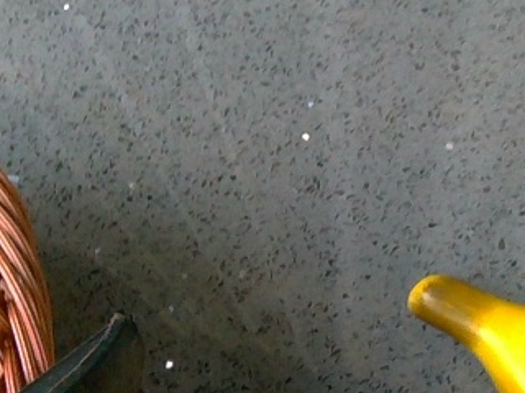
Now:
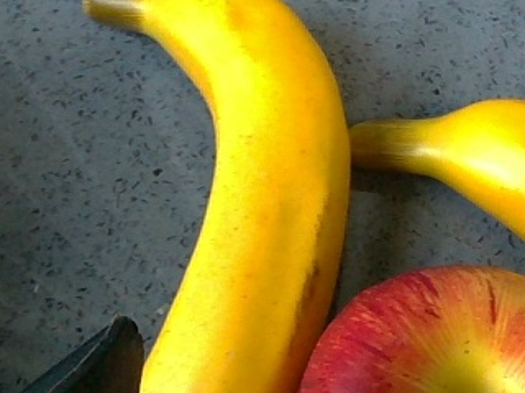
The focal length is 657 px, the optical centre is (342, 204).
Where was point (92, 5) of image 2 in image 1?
[420, 306]
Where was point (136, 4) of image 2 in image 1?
[473, 328]
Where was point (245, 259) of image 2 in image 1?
out of view
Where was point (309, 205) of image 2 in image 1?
out of view
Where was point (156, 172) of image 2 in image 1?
out of view
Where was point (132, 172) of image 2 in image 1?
out of view
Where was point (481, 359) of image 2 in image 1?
out of view
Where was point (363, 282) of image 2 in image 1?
out of view
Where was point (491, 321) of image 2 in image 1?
out of view
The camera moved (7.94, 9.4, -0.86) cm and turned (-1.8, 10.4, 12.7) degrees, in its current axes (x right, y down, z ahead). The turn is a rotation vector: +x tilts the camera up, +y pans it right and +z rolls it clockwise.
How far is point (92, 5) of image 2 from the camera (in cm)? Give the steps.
Same point in image 1: (420, 306)
Lens distortion: small
With the camera's turn undone = (420, 306) rotated by (1.8, -10.4, -12.7) degrees = (319, 278)
Disparity in y = 278 − 5 = 273 px
Pixels from centre = 278 − 204 = 74 px
Depth = (focal length × move down − pixels from centre × move ahead) / disparity = (657 × 9.4 − 74 × (-0.86)) / 273 = (6175.8 − (-63.64)) / 273 = 6239.44 / 273 = 22.9 cm
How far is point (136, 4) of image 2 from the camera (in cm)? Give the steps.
Same point in image 1: (473, 328)
Lens distortion: small
With the camera's turn undone = (473, 328) rotated by (1.8, -10.4, -12.7) degrees = (374, 286)
Disparity in y = 286 − 4 = 282 px
Pixels from centre = 286 − 204 = 82 px
Depth = (focal length × move down − pixels from centre × move ahead) / disparity = (657 × 9.4 − 82 × (-0.86)) / 282 = (6175.8 − (-70.52)) / 282 = 6246.32 / 282 = 22.2 cm
